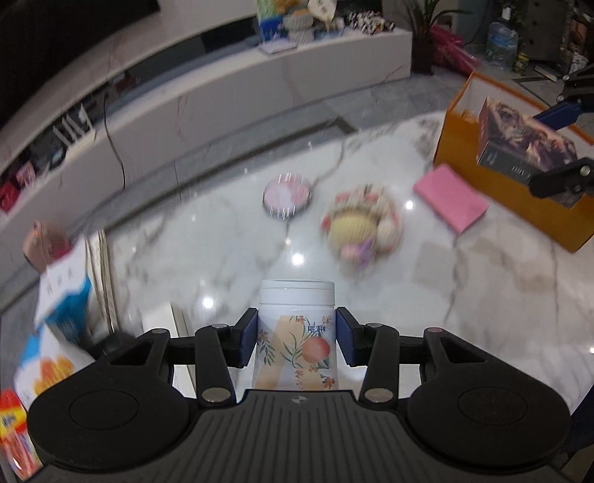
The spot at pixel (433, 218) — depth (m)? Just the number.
0.360

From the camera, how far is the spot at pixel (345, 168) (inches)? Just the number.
17.0

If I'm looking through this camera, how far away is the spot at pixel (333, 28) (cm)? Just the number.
105.1

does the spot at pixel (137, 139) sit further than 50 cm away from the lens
Yes

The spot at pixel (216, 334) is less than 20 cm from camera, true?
Yes

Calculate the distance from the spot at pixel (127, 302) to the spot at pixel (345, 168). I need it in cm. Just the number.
40.8

